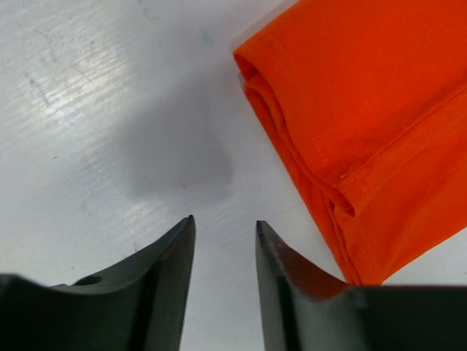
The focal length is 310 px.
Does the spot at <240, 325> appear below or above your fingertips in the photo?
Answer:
below
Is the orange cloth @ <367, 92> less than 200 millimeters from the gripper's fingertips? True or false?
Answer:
true
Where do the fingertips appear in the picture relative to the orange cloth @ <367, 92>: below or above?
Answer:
below
